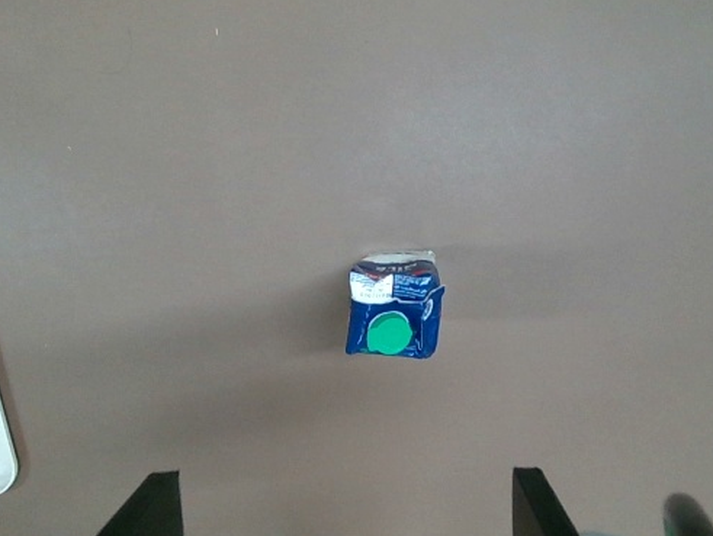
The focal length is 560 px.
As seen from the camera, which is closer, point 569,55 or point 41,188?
point 569,55

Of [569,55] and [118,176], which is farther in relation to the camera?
[118,176]

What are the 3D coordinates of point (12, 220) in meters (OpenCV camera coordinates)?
(-0.382, -0.053, 0.640)

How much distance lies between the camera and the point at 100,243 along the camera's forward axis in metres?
0.64

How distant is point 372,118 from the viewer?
60.6cm

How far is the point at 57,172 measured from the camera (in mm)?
631

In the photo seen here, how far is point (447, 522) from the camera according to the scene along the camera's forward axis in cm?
65.4

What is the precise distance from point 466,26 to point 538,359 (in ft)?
1.22

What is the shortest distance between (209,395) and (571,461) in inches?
16.73

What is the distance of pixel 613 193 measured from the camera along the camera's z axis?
60.0cm

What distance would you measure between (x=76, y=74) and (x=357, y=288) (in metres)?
0.42

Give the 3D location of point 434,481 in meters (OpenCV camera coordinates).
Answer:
(0.092, 0.249, 0.649)

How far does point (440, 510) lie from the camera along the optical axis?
652 millimetres

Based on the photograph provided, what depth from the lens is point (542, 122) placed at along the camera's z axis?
23.47 inches

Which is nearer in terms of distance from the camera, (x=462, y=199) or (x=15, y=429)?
(x=462, y=199)

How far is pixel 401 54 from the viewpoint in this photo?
1.957ft

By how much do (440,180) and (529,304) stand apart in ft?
0.56

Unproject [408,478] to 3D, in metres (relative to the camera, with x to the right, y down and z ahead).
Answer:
(0.061, 0.246, 0.650)

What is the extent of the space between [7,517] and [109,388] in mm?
208

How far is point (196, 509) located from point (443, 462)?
297 millimetres

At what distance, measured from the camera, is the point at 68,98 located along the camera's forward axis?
24.47 inches
